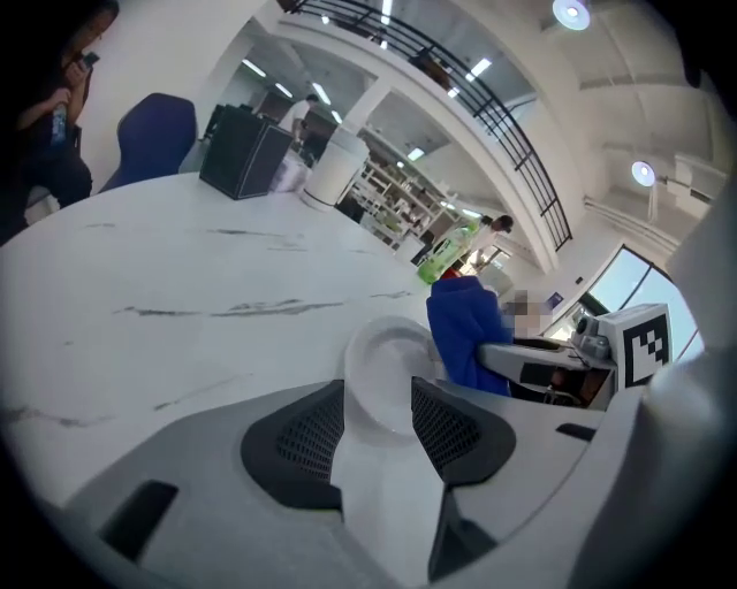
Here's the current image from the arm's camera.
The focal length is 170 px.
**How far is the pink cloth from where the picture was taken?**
No pink cloth in view, so I can't say.

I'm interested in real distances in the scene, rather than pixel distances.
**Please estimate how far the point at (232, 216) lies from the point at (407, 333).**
261 millimeters.

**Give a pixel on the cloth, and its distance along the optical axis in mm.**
(468, 329), 176 millimeters

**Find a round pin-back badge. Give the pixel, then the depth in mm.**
No round pin-back badge in view, so I can't say.

